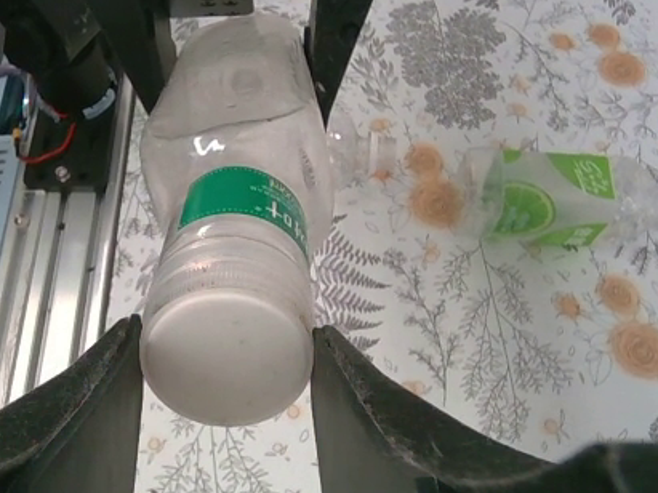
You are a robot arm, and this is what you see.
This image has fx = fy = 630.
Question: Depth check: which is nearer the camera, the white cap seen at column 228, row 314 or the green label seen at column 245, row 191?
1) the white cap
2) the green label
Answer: 1

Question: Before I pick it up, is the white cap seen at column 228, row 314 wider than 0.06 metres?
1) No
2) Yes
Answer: 1

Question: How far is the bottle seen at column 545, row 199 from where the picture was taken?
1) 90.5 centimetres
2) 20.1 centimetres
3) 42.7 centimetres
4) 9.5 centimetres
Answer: 3

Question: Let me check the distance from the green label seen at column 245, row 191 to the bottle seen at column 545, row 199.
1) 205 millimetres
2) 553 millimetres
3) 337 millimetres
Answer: 3

